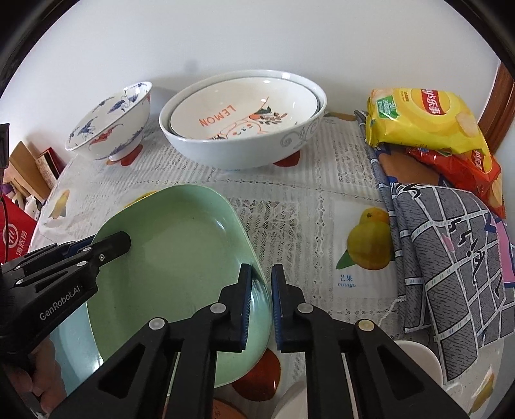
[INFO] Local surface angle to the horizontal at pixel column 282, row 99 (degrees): 58
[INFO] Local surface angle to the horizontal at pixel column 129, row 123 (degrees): 67
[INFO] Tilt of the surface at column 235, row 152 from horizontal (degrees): 73
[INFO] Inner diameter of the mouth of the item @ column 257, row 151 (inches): 7.4
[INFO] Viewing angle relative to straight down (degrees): 33
